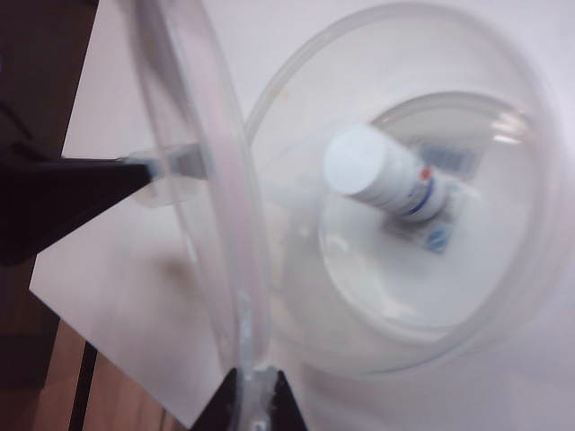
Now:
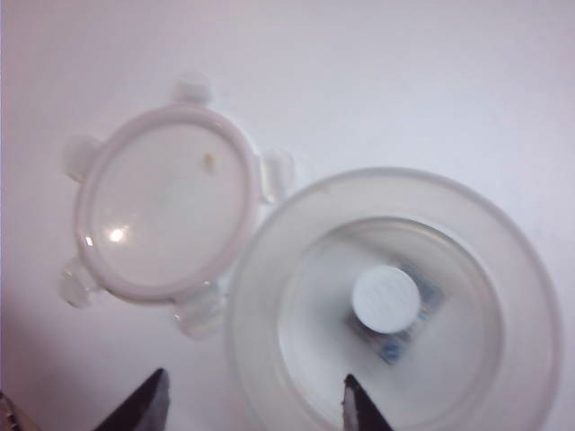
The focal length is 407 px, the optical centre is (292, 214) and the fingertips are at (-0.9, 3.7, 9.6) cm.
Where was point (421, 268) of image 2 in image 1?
[443, 140]
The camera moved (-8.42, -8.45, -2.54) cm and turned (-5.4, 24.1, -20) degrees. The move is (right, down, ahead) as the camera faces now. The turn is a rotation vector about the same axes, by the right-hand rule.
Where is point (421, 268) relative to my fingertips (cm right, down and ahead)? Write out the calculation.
Same point in image 1: (443, 140)
Lens distortion: small
Without the rotation = (443, 140) rotated by (5.4, -24.1, 20) degrees = (291, 131)
Parallax in y = 131 - 268 = -137 px
Pixels from centre = 131 - 214 = -83 px
Depth = (focal length * move down - pixels from centre * move ahead) / parallax = (407 * (-8.45) - (-83) * (-2.54)) / (-137) = (-3439.15 - 210.82) / (-137) = -3649.97 / (-137) = 26.6 cm
Right of the camera = (x - centre x) * depth / focal length = (421 - 292) * 26.6 / 407 = 8.4 cm
Down from the camera = (y - centre y) * depth / focal length = (268 - 214) * 26.6 / 407 = 3.5 cm
Offset = (right, down, depth) - fingertips = (8.4, 3.5, 26.6) - (-0.9, 3.7, 9.6) = (9.3, -0.2, 17.0) cm
Between the fingers? no
